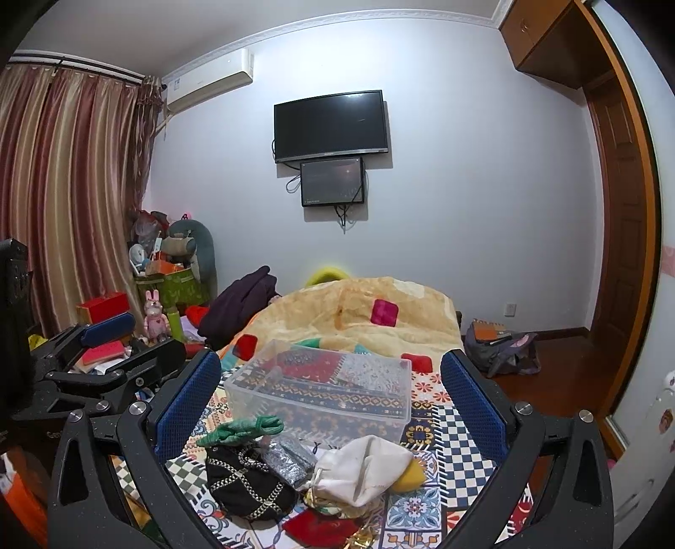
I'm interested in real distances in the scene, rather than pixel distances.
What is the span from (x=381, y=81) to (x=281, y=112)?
70.3 centimetres

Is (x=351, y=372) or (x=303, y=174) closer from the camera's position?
(x=351, y=372)

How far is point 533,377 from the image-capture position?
3.620ft

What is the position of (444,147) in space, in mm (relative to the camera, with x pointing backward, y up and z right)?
(-1364, 826, 715)

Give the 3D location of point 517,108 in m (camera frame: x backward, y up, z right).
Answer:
(-1.143, 1.185, 1.298)

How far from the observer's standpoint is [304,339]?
785mm

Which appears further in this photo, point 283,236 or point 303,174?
point 283,236

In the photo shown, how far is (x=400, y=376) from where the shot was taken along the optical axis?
0.423 meters

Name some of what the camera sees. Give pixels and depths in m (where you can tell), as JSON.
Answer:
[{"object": "black chain-trimmed pouch", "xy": [249, 485]}, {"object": "silver glitter pouch", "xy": [291, 457], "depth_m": 0.247}, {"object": "white cloth bag", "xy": [362, 469], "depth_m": 0.202}]

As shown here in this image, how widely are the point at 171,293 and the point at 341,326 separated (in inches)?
51.28

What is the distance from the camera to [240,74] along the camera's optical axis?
1404 millimetres

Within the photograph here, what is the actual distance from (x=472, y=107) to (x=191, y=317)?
6.944 ft

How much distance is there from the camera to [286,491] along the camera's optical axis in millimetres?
218

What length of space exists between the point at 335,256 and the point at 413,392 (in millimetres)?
1270

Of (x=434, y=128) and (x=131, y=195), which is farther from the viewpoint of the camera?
(x=131, y=195)

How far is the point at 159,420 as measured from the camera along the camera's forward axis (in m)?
0.061

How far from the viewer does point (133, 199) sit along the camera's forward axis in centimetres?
170.6

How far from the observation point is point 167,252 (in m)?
1.720
